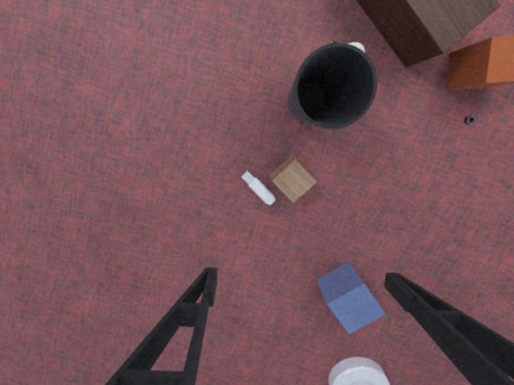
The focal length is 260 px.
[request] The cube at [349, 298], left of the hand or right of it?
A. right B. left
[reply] A
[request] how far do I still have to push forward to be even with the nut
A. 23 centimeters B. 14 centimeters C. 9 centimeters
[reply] A
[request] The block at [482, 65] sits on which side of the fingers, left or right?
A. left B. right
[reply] B
